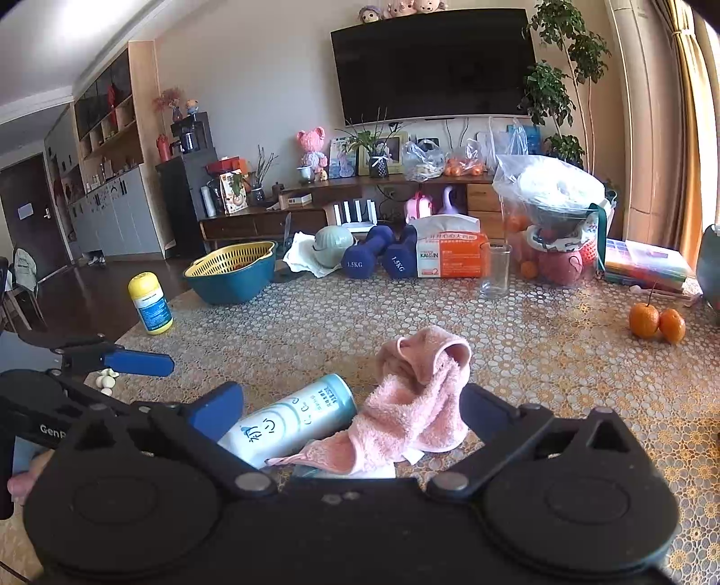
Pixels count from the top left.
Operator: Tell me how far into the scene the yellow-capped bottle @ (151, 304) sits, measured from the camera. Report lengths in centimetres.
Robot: 52.3
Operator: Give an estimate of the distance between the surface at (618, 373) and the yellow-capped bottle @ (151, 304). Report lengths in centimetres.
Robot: 71.9
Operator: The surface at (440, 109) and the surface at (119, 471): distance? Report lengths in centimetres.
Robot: 205.0
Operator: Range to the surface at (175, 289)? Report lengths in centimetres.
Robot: 218.3
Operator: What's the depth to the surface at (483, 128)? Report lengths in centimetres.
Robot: 164.8
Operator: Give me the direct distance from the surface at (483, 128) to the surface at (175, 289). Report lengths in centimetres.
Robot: 229.4
